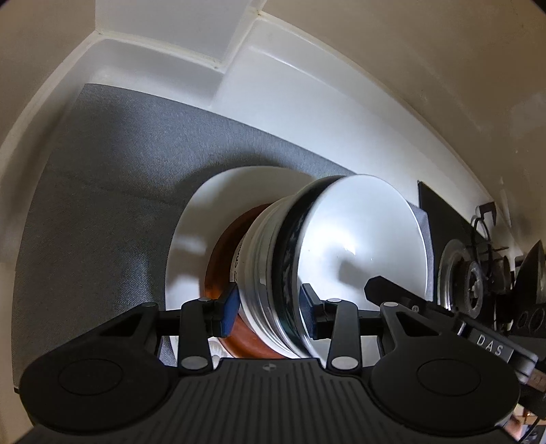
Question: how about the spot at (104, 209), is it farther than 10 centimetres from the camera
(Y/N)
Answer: Y.

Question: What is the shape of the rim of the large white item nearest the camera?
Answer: Its rim is round.

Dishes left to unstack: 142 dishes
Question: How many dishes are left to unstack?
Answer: There are 142 dishes left to unstack.

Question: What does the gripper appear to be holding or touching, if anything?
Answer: The edges of stacked round dishware

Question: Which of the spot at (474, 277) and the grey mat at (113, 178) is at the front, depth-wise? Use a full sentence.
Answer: In this photo, of the spot at (474, 277) and the grey mat at (113, 178), the one closer to the camera is the grey mat.

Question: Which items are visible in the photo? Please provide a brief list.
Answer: Stacked round dishware, a grey mat, a black gripper

